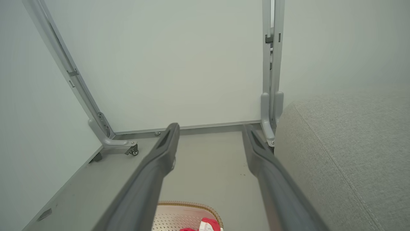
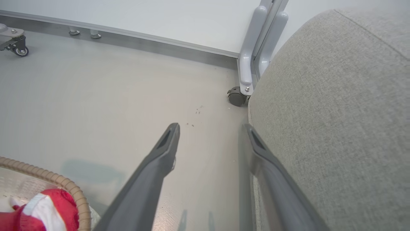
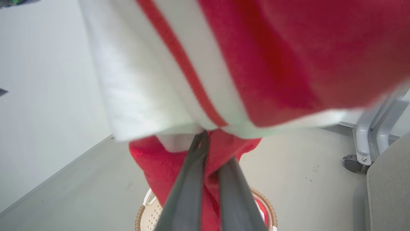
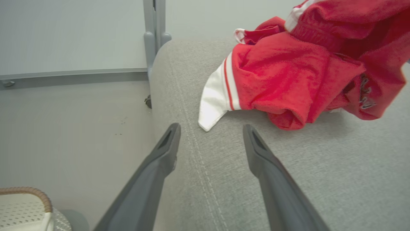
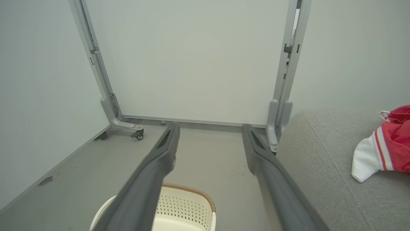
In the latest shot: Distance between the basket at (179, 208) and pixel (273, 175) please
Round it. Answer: roughly 52 centimeters
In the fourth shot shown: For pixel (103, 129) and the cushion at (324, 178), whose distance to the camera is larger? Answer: I think pixel (103, 129).
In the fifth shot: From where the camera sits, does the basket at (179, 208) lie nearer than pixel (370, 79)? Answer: yes
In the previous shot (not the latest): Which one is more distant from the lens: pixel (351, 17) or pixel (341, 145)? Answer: The farther one is pixel (341, 145).
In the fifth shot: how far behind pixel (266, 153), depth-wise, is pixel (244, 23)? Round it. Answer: 59 centimeters, approximately.
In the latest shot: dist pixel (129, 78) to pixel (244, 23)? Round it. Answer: Roughly 68 centimeters.
